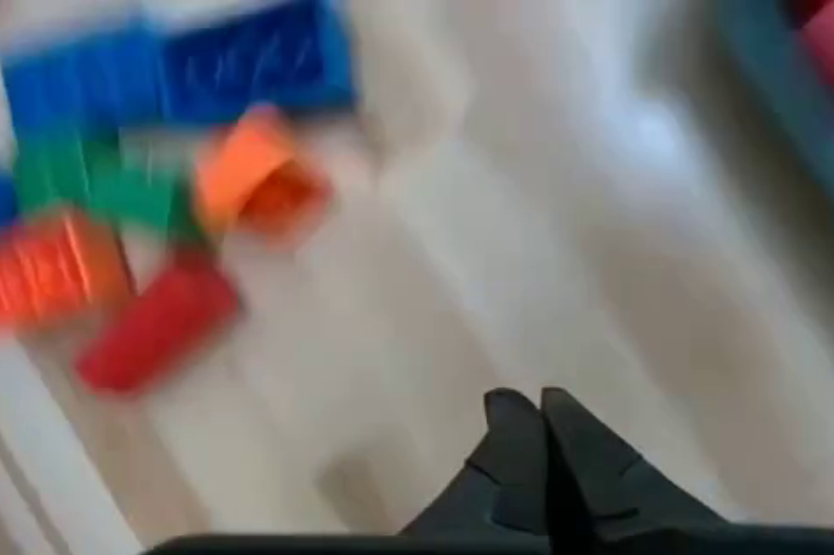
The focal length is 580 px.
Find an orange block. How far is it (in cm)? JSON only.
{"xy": [27, 279], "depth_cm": 21.8}
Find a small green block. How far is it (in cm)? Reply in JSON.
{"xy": [140, 196], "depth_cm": 19.8}
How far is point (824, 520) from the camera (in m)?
0.186
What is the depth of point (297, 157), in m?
0.206
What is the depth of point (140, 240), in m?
0.228
